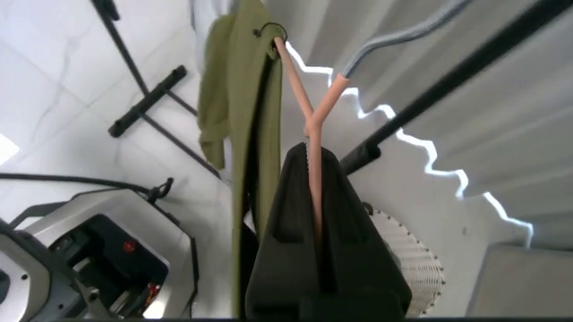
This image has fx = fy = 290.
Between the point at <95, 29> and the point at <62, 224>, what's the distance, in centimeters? About 93.2 centimeters
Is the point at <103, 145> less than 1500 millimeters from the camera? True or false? True
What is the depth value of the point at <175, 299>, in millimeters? About 788 millimeters
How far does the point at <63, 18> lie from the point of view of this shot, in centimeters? About 125.6 centimeters
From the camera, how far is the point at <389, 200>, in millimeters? About 1318 millimeters
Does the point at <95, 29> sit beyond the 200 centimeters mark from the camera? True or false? False
